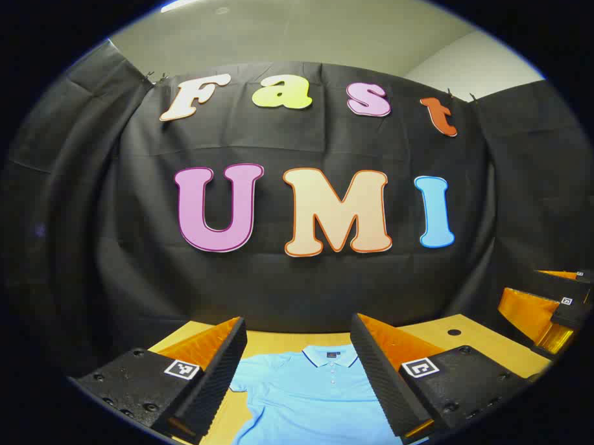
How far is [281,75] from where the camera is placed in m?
0.70

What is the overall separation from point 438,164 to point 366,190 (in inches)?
13.54

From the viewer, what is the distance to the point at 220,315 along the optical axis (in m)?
0.59

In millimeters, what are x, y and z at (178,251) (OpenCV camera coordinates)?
(-394, 103, 599)

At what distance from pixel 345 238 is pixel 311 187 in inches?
7.89

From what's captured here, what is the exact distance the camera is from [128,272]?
1.880 feet

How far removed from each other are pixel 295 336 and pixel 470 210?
823 millimetres

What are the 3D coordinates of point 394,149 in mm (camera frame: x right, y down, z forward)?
(348, -299, 644)

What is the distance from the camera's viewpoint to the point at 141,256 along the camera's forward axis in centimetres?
59.1

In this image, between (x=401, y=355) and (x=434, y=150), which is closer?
(x=401, y=355)

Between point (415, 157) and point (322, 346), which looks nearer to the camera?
point (322, 346)

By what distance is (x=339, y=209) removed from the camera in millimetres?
605

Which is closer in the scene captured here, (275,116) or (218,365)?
(218,365)

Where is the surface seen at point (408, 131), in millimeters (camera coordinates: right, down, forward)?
(431, -411, 654)

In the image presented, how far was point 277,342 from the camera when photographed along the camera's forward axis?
528 mm

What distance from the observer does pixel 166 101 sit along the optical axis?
681 mm

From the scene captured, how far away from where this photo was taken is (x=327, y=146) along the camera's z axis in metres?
0.65

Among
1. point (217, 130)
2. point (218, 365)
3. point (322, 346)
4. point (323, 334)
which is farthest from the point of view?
point (217, 130)

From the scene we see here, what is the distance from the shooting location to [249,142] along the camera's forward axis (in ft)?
2.11

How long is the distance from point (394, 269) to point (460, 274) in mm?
318

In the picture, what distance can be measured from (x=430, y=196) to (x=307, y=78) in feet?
2.45

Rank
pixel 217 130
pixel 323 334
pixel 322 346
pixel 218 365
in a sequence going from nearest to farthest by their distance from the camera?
pixel 218 365 → pixel 322 346 → pixel 323 334 → pixel 217 130

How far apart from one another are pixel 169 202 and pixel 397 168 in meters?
0.79
